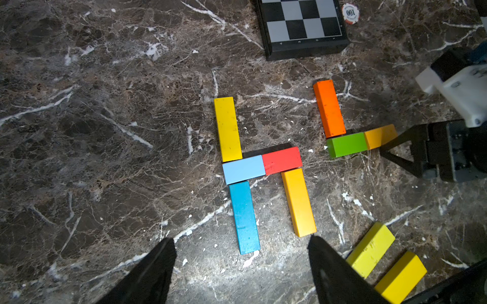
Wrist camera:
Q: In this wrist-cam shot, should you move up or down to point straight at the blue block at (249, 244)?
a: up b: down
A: b
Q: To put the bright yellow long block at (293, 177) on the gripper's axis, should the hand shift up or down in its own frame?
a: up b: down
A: b
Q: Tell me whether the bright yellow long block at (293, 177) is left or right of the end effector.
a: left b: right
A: b
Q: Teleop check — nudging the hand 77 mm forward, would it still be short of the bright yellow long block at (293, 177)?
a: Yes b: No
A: a
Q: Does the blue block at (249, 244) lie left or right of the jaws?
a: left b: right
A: b
